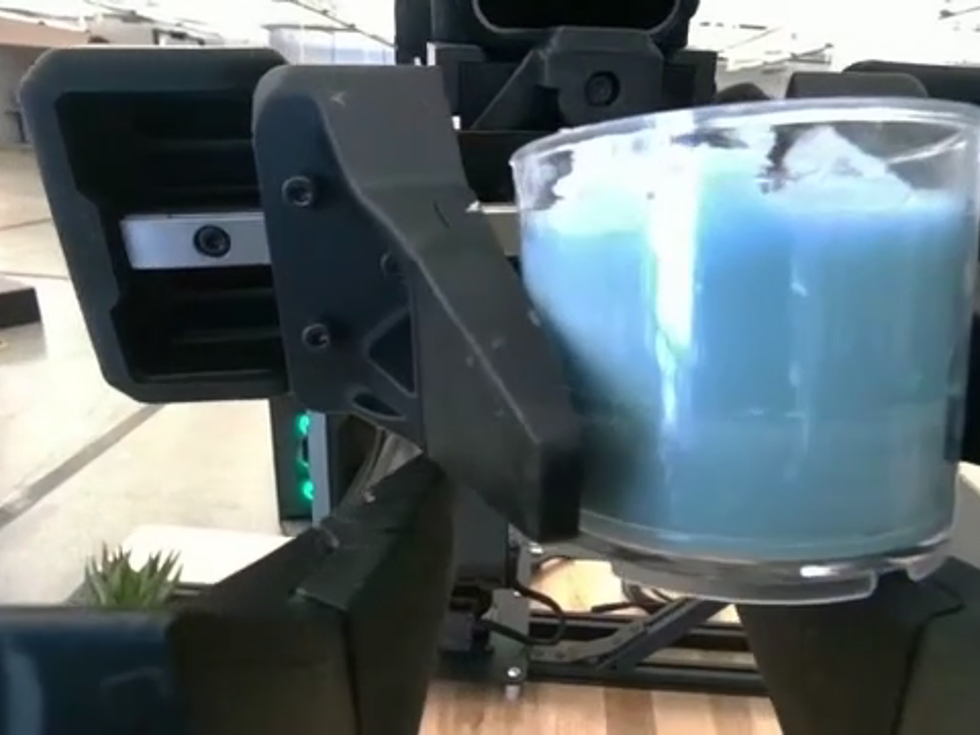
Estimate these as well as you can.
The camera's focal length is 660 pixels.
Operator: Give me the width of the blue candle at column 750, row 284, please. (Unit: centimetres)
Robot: 4.2 centimetres.
